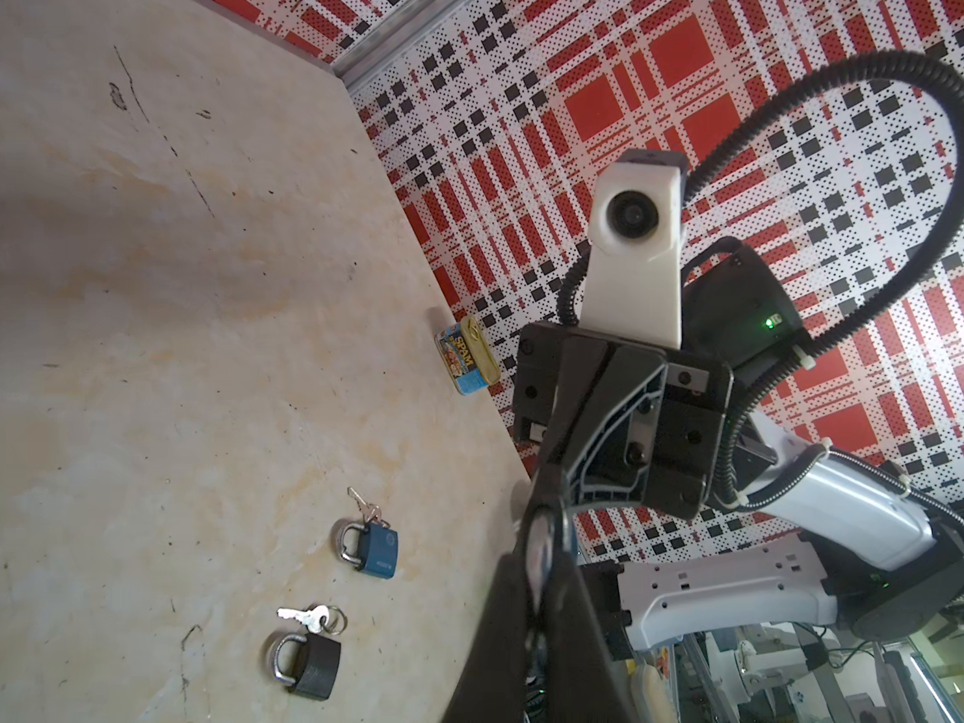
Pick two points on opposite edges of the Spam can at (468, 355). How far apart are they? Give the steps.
Real span ≈ 9.4 cm
Edge pixels: (455, 324), (483, 388)
Apparent span = √((483 - 455)² + (388 - 324)²) = 70 px
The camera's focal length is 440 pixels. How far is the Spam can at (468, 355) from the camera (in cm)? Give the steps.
Distance = focal length × real span / apparent span = 440 × 9.4 / 70 = 59.1 cm
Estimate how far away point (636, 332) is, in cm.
21.6
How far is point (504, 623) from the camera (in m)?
0.072
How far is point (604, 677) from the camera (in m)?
0.062
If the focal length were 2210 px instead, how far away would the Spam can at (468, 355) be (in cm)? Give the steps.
Distance = focal length × real span / apparent span = 2210 × 9.4 / 70 = 296.8 cm
